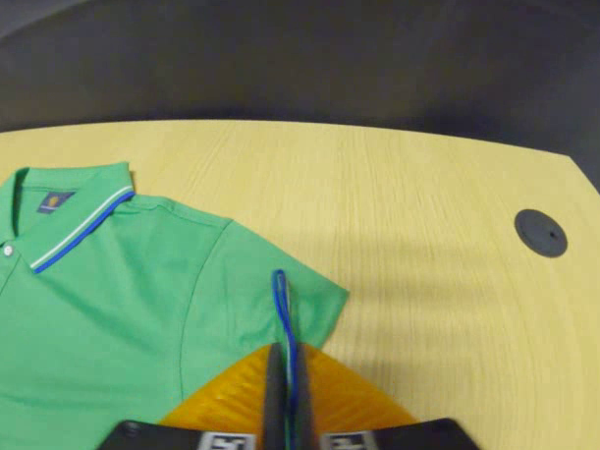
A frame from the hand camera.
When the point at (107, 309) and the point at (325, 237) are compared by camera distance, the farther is the point at (325, 237).
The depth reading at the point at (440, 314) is 16 centimeters.
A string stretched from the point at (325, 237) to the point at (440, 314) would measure 9 centimeters.
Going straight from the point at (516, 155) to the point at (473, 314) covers 24 centimeters.
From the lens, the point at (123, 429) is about 6 centimeters away.
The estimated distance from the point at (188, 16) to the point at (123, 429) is 34 centimeters.
